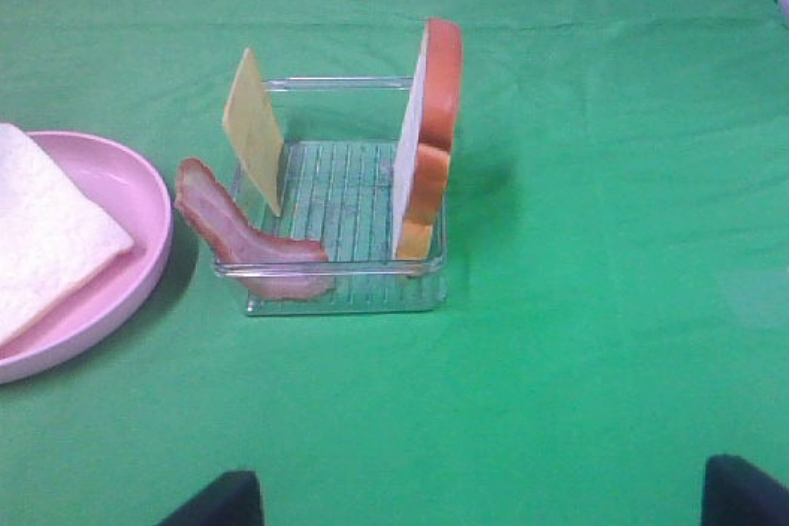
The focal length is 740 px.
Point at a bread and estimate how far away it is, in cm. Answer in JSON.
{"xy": [423, 153], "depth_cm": 41.2}
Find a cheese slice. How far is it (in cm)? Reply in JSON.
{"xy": [59, 239], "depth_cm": 46.5}
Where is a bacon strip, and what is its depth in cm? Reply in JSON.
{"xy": [203, 202], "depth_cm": 41.9}
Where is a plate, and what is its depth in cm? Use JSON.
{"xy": [114, 177], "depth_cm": 52.0}
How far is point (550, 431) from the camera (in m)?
0.411
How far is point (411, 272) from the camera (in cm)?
44.8
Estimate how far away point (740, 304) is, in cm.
47.4
